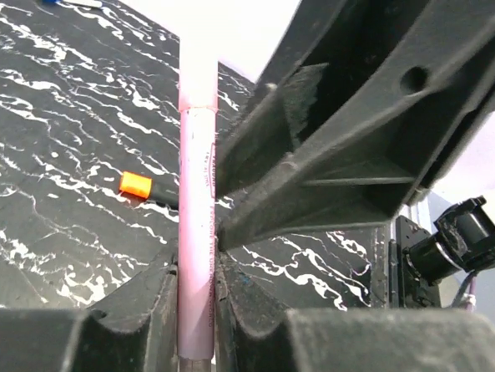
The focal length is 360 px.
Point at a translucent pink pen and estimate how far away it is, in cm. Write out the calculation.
Position in the image: (196, 58)
Edges: (178, 202), (213, 202)
Apparent size = 213 - 178 = 35 px
Physical size ≈ 1.1 cm
Distance from the camera = focal length × physical size / apparent size = 360 × 1.1 / 35 = 11.3 cm
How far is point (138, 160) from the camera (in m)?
0.465
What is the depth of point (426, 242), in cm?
53.4
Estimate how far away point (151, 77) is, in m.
0.584
